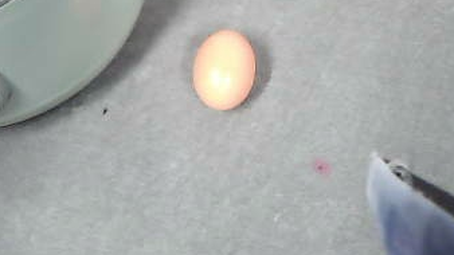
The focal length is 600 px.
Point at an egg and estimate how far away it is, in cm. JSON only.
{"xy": [223, 70], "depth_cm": 40.5}
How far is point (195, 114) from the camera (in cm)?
43.1
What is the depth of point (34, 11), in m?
0.358
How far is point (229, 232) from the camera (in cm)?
38.3
